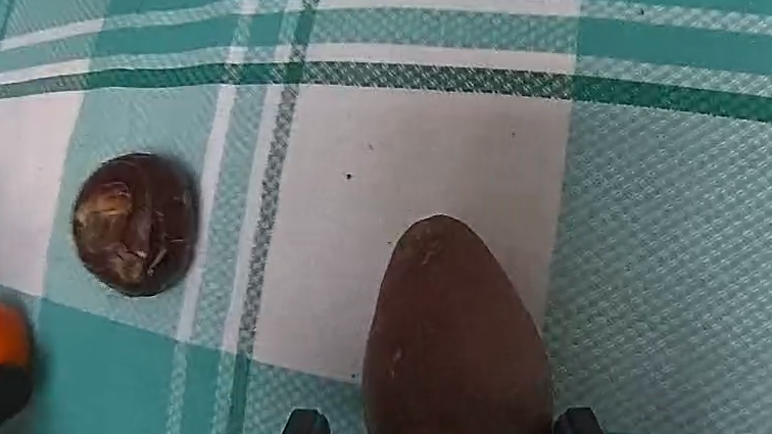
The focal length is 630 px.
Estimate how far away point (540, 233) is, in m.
0.14
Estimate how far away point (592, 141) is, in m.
0.14
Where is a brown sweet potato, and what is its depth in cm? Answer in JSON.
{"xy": [459, 390], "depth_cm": 10.3}
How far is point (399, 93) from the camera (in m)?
0.16
